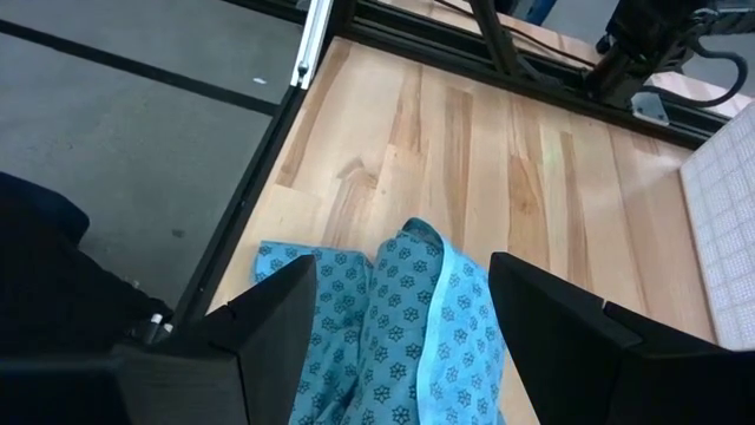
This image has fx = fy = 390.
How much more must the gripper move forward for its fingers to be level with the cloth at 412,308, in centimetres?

10.6 centimetres.

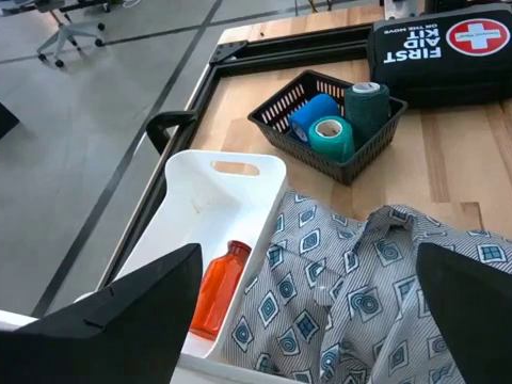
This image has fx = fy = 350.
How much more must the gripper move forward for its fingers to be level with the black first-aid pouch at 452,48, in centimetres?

33.4 centimetres.

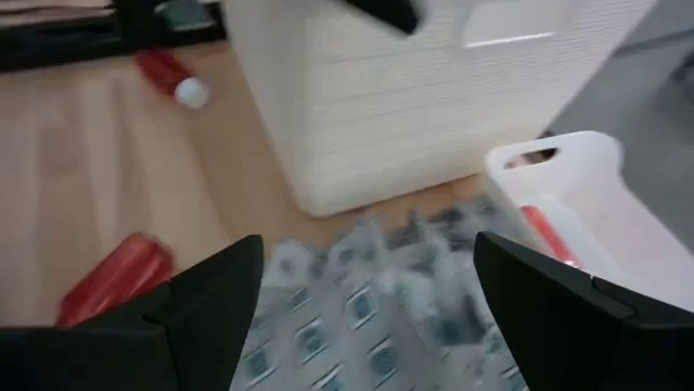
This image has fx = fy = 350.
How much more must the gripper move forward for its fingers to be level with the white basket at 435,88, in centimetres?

14.6 centimetres.

